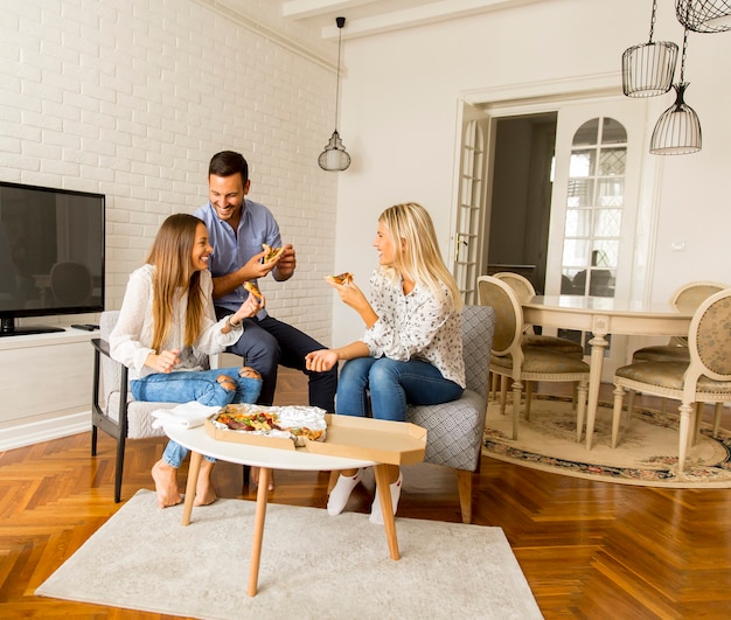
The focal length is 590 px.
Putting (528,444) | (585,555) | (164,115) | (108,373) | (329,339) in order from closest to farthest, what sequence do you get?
(585,555) < (108,373) < (528,444) < (164,115) < (329,339)

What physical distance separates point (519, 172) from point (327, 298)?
3.23 meters

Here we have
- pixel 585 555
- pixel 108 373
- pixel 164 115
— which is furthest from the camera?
pixel 164 115

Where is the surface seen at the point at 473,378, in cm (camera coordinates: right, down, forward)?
(44, 28, 242)

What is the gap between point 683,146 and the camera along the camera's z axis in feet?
11.1

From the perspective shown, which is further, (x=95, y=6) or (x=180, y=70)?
(x=180, y=70)

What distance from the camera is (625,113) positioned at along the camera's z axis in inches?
178

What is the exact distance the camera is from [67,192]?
10.1 feet

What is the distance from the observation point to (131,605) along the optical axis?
5.00 feet

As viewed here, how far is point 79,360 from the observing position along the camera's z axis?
2951 mm

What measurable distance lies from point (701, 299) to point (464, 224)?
6.62 ft

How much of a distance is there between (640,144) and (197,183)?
129 inches

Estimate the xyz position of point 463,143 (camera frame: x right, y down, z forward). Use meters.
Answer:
(0.82, -1.41, 5.00)

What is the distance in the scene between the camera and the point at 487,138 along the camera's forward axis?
17.3 ft

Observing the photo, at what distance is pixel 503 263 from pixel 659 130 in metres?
4.12

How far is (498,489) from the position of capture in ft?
8.03

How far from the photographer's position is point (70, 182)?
3.30 metres

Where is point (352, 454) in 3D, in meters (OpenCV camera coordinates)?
(-0.04, 0.38, 1.56)

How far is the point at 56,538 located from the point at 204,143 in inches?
119

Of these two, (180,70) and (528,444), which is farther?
(180,70)

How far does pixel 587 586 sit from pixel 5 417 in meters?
2.48

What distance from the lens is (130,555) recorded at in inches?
69.8

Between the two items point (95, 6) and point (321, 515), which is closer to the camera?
point (321, 515)
